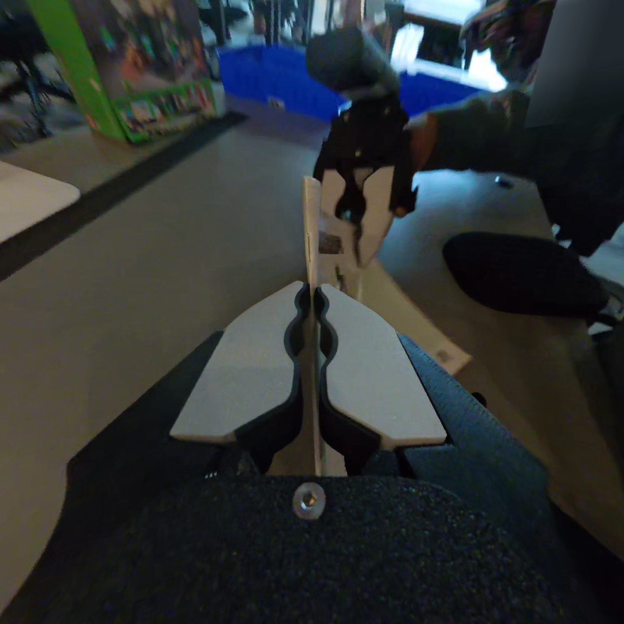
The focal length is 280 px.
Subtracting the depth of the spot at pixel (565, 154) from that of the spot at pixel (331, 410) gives -24 centimeters.
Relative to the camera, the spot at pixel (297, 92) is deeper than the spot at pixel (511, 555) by 54 centimeters.
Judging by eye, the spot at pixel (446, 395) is 7 centimeters from the camera.
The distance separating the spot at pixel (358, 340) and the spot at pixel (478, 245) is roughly 34 centimeters.
